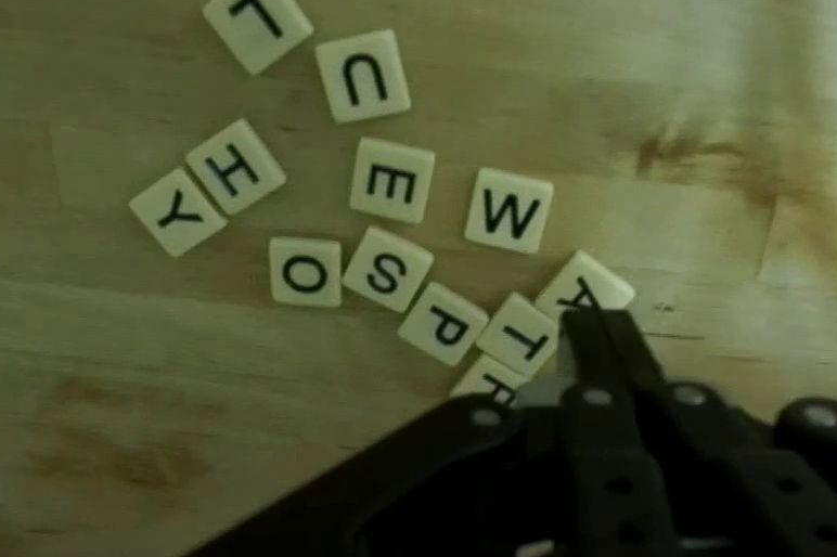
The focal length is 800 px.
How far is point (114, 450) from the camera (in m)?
0.248
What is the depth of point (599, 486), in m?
0.097
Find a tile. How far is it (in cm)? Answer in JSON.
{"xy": [175, 210], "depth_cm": 20.4}
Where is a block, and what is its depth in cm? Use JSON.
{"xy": [252, 12], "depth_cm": 18.0}
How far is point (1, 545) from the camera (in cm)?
27.2
